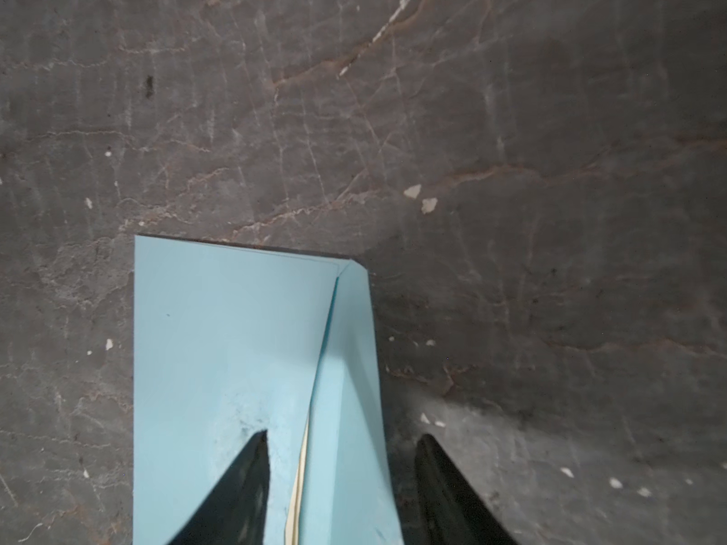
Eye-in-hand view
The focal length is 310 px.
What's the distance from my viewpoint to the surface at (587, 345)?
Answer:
4.1 inches
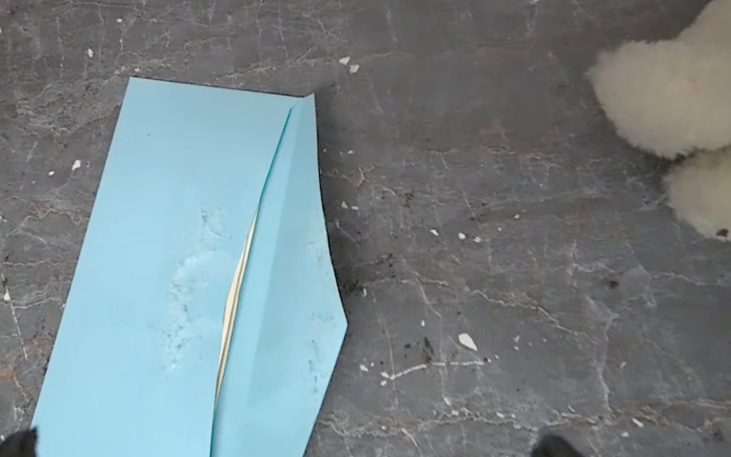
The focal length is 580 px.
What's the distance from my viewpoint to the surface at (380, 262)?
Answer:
12.0 inches
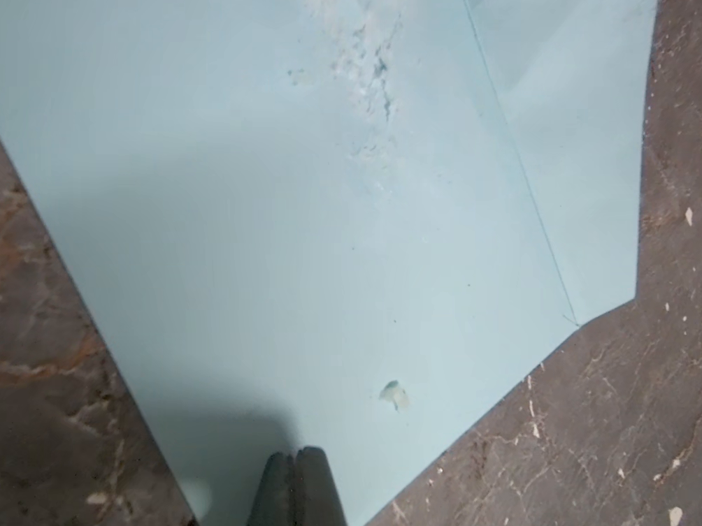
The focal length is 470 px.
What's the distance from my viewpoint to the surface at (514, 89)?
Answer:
5.1 inches
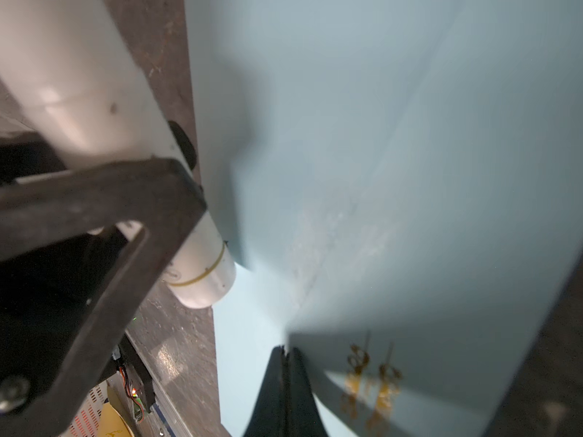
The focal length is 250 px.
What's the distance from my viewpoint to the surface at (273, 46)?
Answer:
2.6 inches
